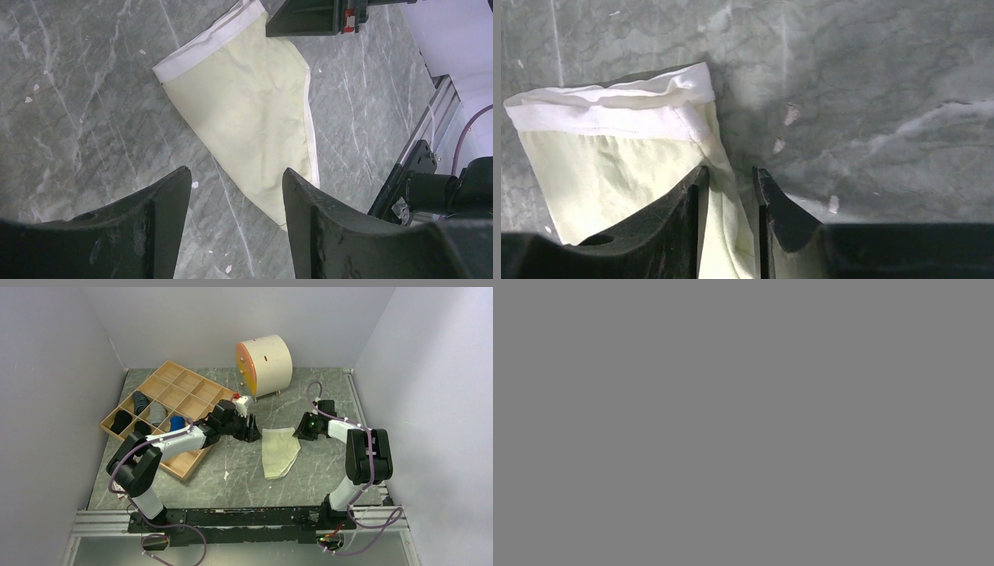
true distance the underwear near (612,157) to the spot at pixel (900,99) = 0.14 metres.
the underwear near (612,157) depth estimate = 0.18 metres.
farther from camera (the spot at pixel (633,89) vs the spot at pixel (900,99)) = The spot at pixel (633,89).
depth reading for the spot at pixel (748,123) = 0.15 metres.
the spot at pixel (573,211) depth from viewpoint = 0.22 metres.
